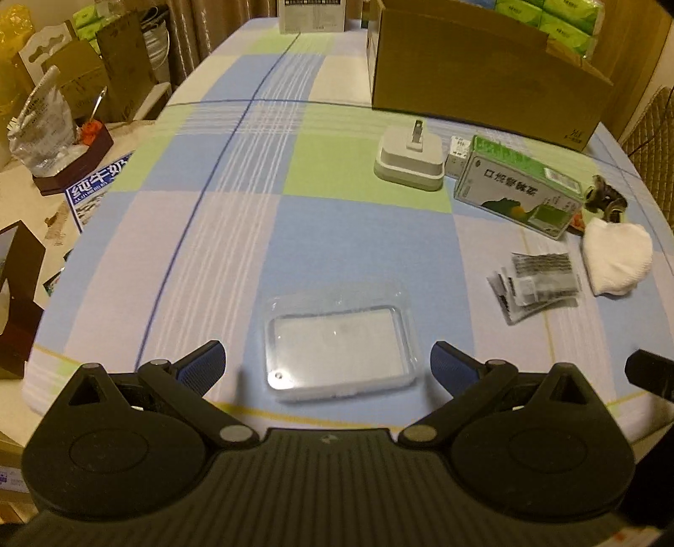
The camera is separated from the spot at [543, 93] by 276 mm.
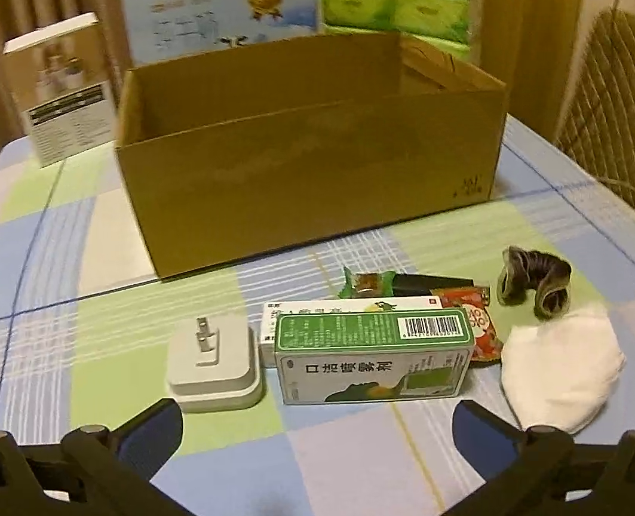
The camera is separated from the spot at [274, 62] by 478 mm.
